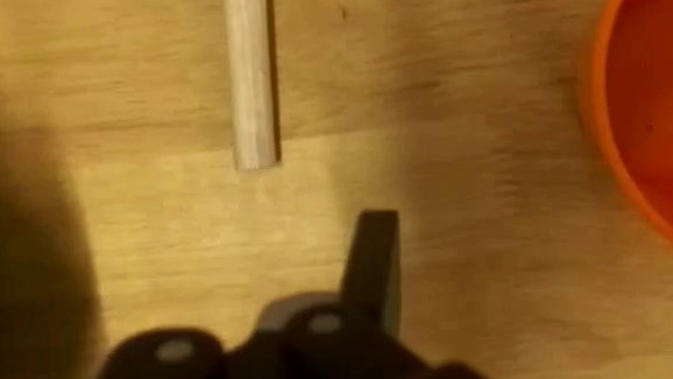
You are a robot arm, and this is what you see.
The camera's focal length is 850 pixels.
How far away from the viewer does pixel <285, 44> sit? The estimated depth of pixel <285, 44> from the camera is 23.9 centimeters.
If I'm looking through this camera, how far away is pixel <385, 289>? From the lens, pixel <385, 289> is about 13.1 centimeters away.
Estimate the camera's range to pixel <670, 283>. The distance from the camera to pixel <670, 283> is 23.6 centimeters.
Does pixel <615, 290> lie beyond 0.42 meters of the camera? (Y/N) N.
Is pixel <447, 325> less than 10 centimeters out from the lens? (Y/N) N.
